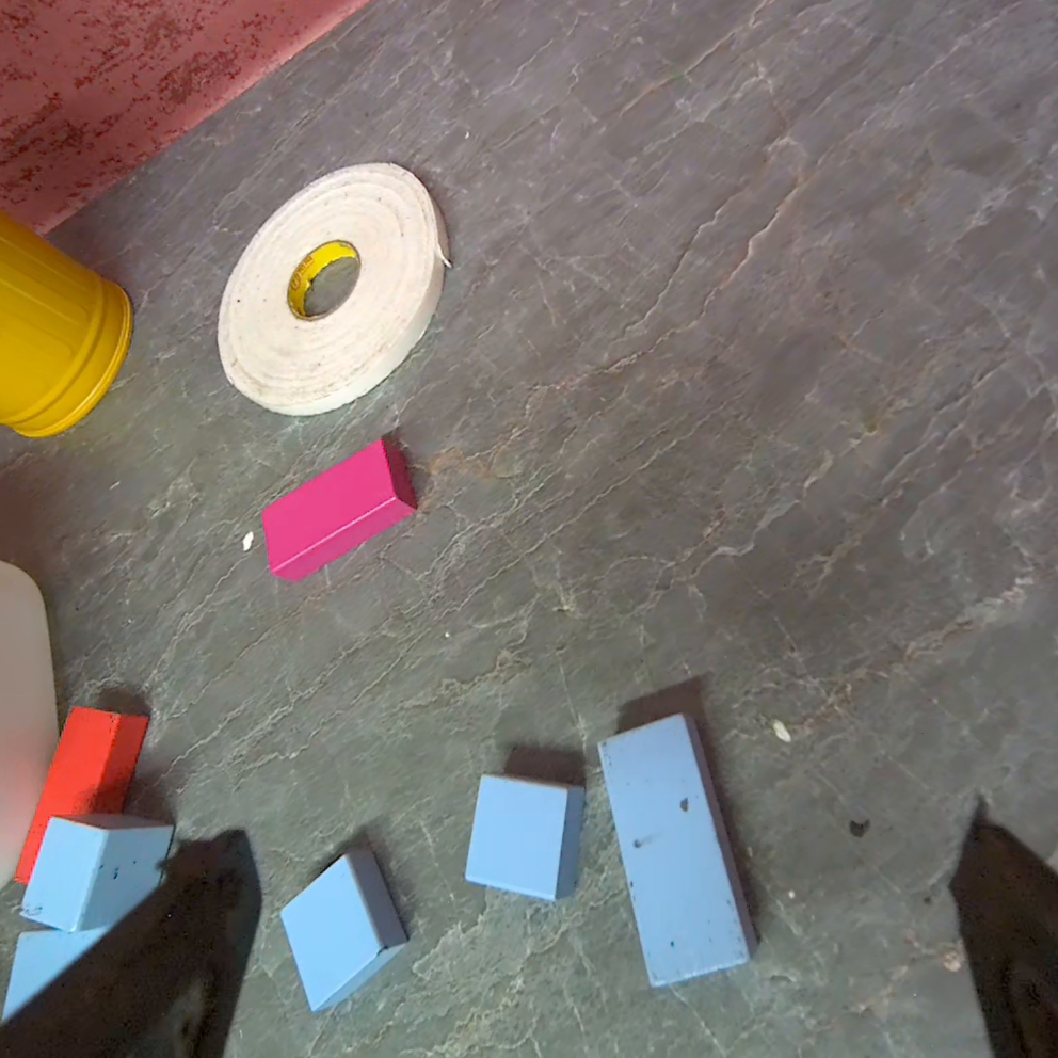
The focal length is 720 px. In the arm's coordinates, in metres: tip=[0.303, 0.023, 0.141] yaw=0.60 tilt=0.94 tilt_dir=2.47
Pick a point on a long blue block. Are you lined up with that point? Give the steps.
Long blue block: at (678, 852)
Going straight down, the gripper lands at: (768, 848)
Error right in the image ≈ -0.021 m
Error up in the image ≈ -0.001 m
Image right, in the arm's axes = (cos(yaw), sin(yaw)) = (cos(0.60), sin(0.60)) = (0.825, 0.565)
Image up, in the arm's axes = (-sin(yaw), cos(yaw)) = (-0.565, 0.825)
Move = error right * image right + error up * image up = -0.021 * (0.825, 0.565) + (-0.001) * (-0.565, 0.825) = (-0.017, -0.013) m
Target = tip + move = (0.303, 0.023) + (-0.017, -0.013) = (0.286, 0.010) m
Distance to move = sqrt((-0.017)^2 + (-0.013)^2) = 0.021 m
Lined up (within 0.02 m)? 0.021 >= 0.02, so no
